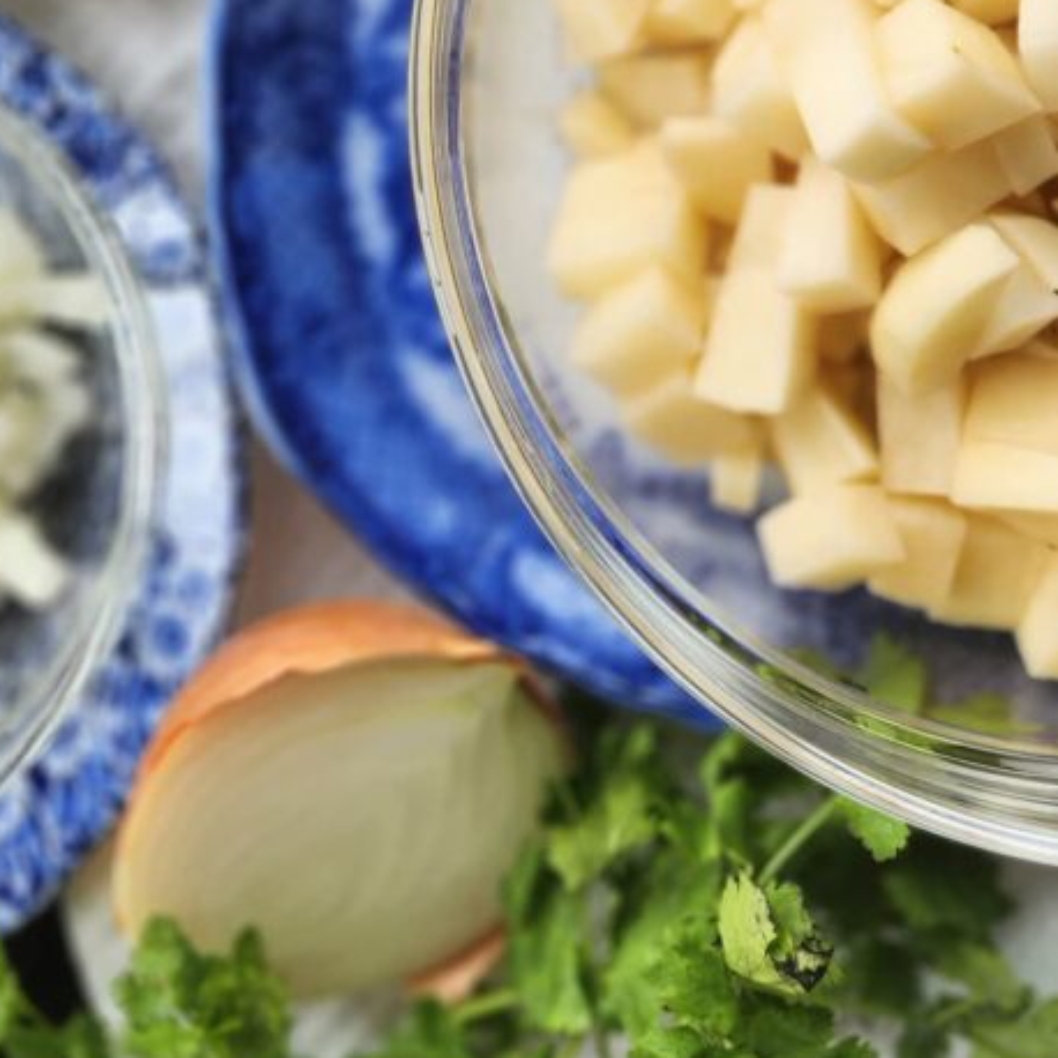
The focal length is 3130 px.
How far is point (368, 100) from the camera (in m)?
0.56
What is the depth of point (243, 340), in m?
0.55
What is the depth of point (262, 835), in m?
0.55
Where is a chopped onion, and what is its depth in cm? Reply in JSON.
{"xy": [340, 795], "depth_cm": 54.8}
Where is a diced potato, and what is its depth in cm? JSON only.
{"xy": [842, 75], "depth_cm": 47.8}
